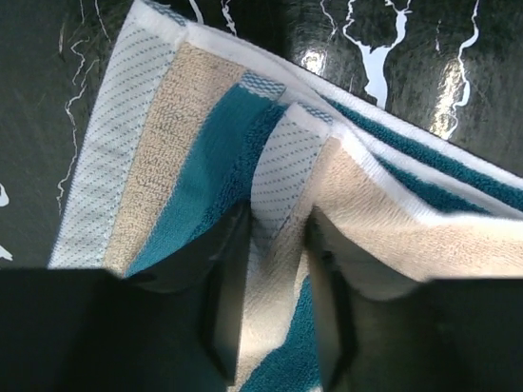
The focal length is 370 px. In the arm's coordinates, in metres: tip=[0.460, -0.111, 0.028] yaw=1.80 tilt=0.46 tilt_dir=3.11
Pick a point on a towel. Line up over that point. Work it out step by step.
Towel: at (206, 123)
Going straight down, the gripper lands at: (278, 215)
Offset right in the picture: about -0.027 m
Offset up in the picture: about 0.035 m
Picture right, in the arm's axes = (cos(yaw), sin(yaw)) = (cos(1.80), sin(1.80)) = (-0.227, 0.974)
Picture up, in the arm's axes = (-sin(yaw), cos(yaw)) = (-0.974, -0.227)
Move = offset right * picture right + offset up * picture up = -0.027 * (-0.227, 0.974) + 0.035 * (-0.974, -0.227) = (-0.028, -0.034) m
Target = tip + move = (0.460, -0.111) + (-0.028, -0.034) = (0.432, -0.145) m
Distance to move = sqrt((-0.028)^2 + (-0.034)^2) = 0.044 m
Already lined up (within 0.02 m)? 0.044 >= 0.02, so no
